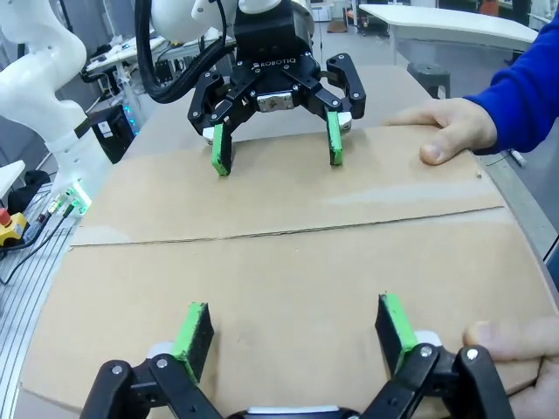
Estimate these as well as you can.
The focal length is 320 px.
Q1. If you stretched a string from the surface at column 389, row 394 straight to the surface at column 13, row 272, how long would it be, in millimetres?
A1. 790

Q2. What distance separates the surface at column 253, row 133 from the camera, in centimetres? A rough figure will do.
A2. 51

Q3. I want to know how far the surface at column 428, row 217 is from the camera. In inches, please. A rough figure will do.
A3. 8

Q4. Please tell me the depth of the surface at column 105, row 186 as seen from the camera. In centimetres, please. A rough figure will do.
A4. 25

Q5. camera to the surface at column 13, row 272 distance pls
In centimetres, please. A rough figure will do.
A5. 53

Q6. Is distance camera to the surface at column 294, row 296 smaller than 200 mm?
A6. yes

